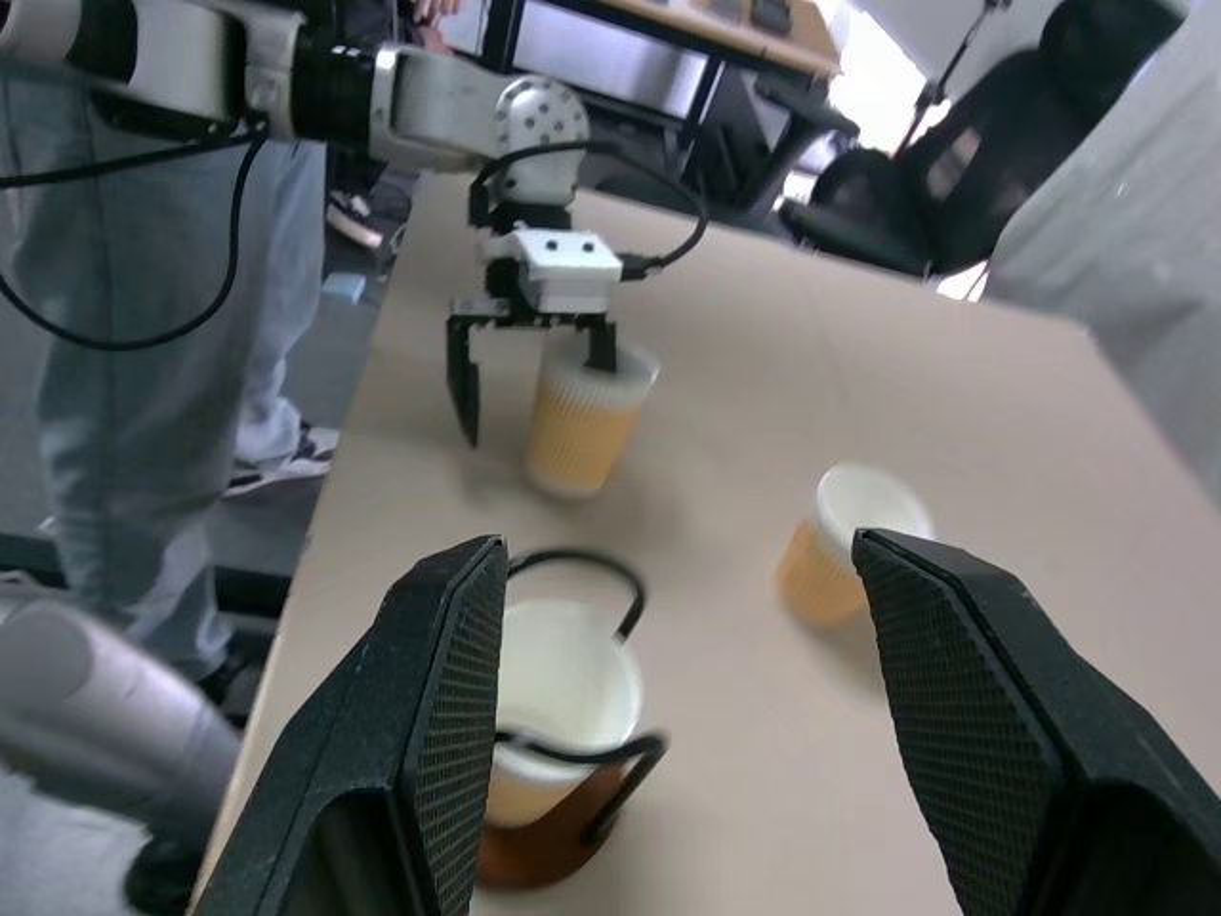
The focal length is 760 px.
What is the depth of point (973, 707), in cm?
7.3
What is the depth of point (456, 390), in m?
0.439
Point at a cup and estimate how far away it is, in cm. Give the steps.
Location: (853, 495)
Edges: (785, 598), (901, 482)
Apparent size = sqrt((901 - 785)**2 + (598 - 482)**2) = 164 px
Real size ~ 9.8 cm
Distance = focal length * real size / apparent size = 760 * 9.8 / 164 = 45.4 cm
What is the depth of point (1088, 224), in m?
1.018
